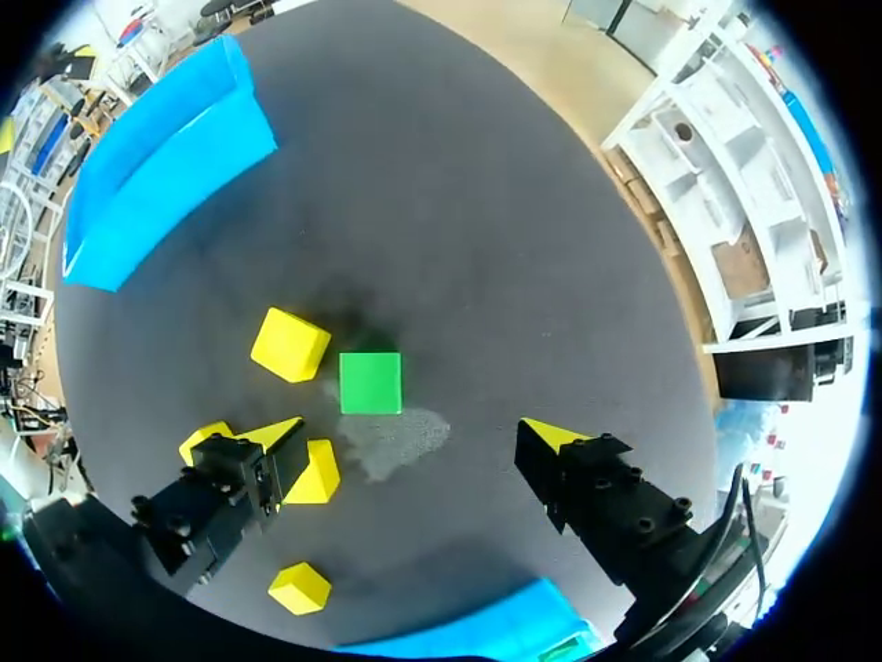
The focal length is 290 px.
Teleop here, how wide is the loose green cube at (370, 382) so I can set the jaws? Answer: 3.0 cm
